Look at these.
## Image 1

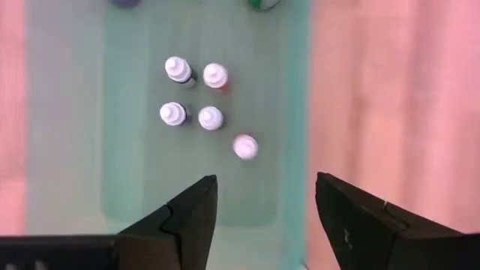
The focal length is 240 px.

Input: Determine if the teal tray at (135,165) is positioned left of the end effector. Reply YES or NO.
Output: YES
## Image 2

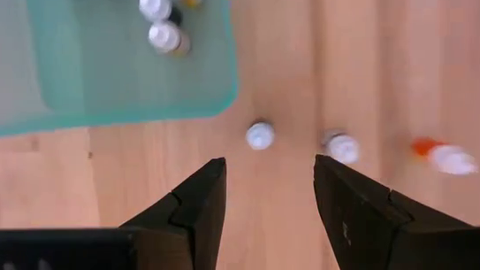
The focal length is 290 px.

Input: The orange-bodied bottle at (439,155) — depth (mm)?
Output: 191 mm
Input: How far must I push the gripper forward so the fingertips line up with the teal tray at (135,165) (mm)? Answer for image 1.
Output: 104 mm
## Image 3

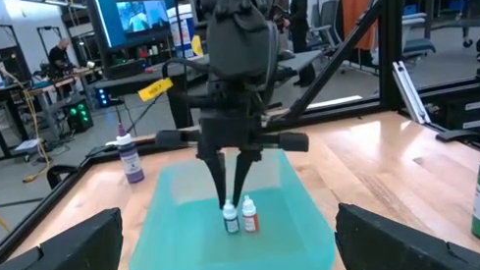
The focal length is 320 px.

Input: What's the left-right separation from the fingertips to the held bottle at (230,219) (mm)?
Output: 32 mm right
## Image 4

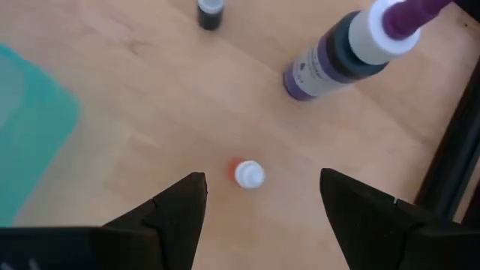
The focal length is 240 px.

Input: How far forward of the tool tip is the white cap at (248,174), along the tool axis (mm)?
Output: 52 mm
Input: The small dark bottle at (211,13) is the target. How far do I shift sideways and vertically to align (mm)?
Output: 31 mm left, then 76 mm up
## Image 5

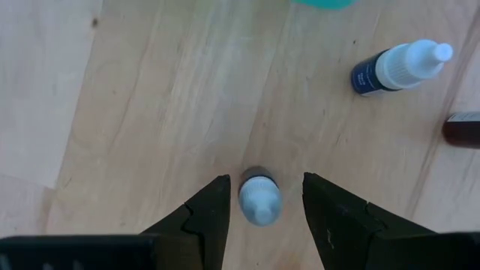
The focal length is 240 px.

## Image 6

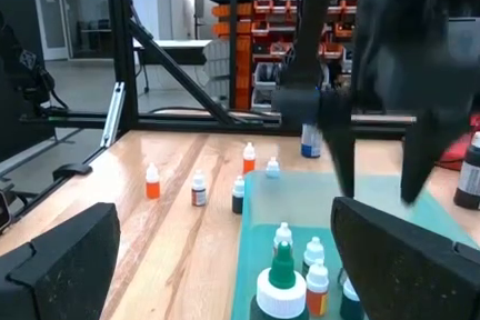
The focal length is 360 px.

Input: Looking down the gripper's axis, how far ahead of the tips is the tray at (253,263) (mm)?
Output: 206 mm
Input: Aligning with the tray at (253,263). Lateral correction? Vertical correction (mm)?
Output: 52 mm right, then 180 mm down
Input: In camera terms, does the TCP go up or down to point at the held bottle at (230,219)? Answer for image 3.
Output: down
